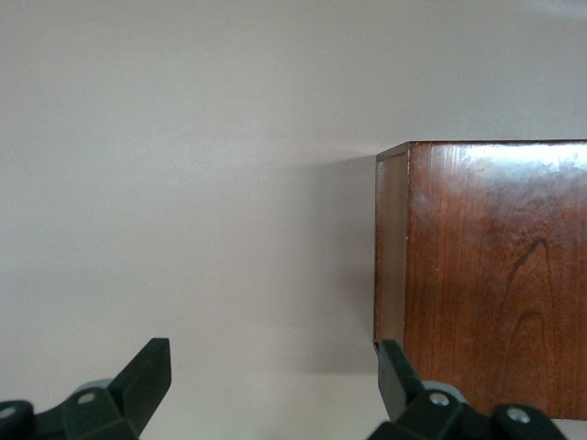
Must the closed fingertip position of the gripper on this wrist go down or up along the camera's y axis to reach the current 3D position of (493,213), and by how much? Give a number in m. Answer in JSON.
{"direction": "up", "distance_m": 0.075}

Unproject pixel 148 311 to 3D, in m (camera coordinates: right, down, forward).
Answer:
(-0.284, 0.167, 0.677)

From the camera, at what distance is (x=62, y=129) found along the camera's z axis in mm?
642

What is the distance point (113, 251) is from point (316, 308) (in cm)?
39.7

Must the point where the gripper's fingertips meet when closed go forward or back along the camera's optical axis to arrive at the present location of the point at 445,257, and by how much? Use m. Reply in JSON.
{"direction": "forward", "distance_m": 0.267}

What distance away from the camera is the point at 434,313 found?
44.1 cm

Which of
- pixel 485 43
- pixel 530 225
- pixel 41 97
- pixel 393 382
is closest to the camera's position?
pixel 393 382

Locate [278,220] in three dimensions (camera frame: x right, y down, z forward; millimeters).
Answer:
(-33, -6, 646)

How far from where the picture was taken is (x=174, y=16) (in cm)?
61.0

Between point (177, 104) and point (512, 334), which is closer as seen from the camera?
point (512, 334)

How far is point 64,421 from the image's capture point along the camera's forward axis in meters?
0.095

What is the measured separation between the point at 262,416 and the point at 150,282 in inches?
13.43

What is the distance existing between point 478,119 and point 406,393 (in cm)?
61.3

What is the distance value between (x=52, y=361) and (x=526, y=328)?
0.825m

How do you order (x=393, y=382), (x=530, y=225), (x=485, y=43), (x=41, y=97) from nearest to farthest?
(x=393, y=382), (x=530, y=225), (x=485, y=43), (x=41, y=97)

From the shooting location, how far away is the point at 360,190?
2.078ft

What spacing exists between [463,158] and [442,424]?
38.2 cm

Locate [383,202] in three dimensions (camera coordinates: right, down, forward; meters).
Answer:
(0.139, -0.035, 0.565)

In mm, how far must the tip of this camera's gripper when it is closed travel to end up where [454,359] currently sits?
368

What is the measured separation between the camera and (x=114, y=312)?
680 millimetres

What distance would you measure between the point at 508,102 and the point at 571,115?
109 mm

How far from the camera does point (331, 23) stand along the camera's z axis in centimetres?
60.1

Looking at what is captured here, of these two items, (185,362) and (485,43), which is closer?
(485,43)

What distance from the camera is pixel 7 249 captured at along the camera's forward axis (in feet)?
2.212

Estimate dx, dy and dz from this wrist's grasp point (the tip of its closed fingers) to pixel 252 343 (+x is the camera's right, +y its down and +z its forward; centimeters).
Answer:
(-7.3, 16.6, 51.3)

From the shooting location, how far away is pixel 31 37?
0.624 metres

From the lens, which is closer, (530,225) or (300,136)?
(530,225)
